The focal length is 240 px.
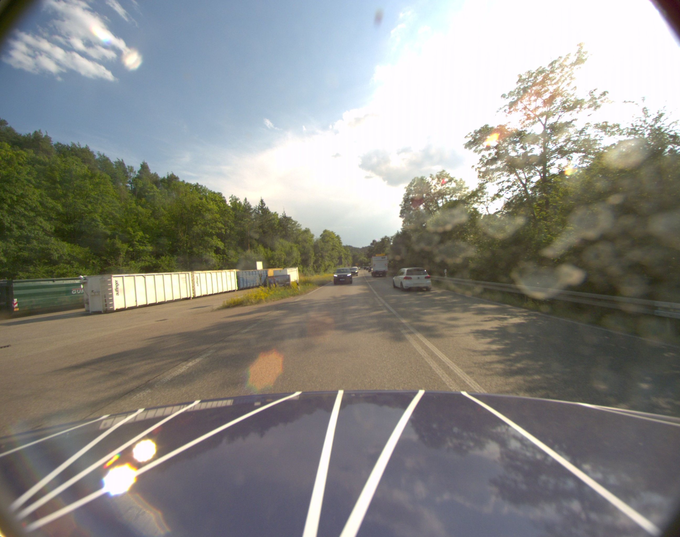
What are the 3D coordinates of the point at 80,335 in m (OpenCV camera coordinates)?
(-11.19, 2.75, 10.24)

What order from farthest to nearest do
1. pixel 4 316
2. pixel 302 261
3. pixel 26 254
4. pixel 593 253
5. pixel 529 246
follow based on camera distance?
pixel 302 261
pixel 26 254
pixel 4 316
pixel 529 246
pixel 593 253

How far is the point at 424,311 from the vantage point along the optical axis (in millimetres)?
8540

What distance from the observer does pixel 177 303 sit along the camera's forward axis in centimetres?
2012

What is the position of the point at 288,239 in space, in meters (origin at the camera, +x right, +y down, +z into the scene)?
(-15.10, -9.20, 68.18)

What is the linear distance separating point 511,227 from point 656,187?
248 inches

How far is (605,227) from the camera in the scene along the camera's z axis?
22.5ft

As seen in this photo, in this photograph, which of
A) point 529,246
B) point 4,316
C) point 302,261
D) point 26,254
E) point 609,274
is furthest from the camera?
point 302,261

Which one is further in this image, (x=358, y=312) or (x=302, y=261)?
(x=302, y=261)

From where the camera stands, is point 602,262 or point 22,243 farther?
point 22,243

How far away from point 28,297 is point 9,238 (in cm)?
1597

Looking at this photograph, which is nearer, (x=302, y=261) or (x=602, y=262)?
(x=602, y=262)

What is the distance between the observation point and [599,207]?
6.80m

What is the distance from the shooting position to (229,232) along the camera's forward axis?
4763cm

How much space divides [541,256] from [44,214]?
161ft

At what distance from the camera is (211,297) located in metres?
23.8

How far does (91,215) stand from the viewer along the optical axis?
31.6 meters

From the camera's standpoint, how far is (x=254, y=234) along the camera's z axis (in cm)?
5086

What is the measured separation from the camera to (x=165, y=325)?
1047 centimetres

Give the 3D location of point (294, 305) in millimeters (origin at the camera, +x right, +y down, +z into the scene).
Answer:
(-2234, 1630, 11302)

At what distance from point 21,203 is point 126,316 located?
29.6 m

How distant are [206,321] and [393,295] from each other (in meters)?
9.34

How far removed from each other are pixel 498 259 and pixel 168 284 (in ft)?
77.6
